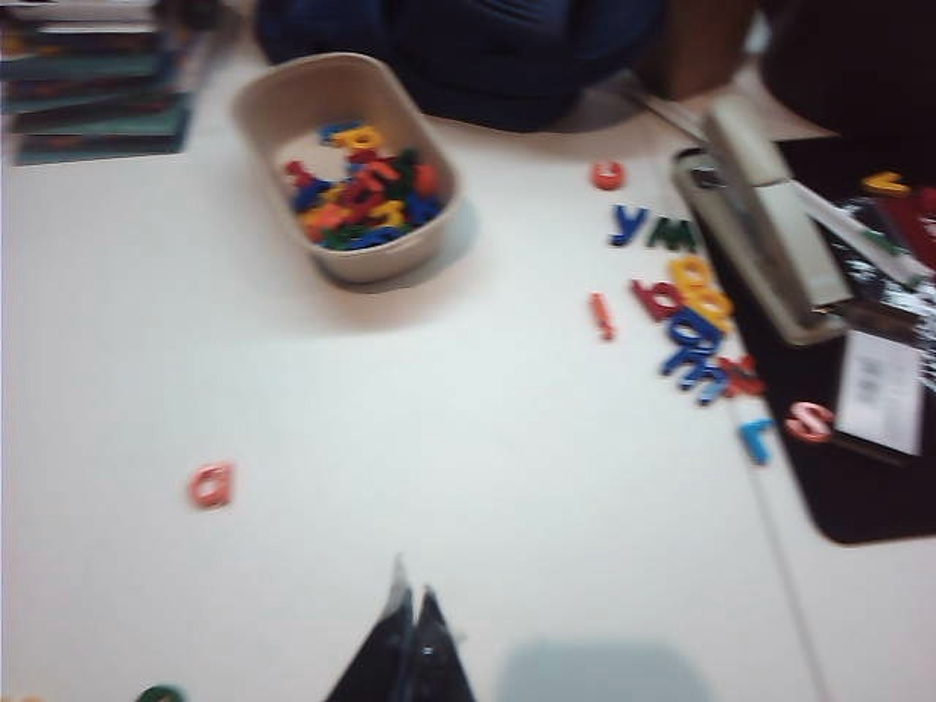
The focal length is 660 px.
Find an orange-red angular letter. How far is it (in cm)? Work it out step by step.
Location: (212, 484)
Opposite edges: (187, 486), (233, 486)
Span in the image = 233 - 187 = 46 px
Actual span ≈ 2.4 cm
Depth = focal length × actual span / span in the image = 660 × 2.4 / 46 = 34.4 cm
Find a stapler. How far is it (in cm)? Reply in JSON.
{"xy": [761, 220], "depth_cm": 39.6}
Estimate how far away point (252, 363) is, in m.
0.40
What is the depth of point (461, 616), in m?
0.32
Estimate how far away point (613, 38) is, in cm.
44.1
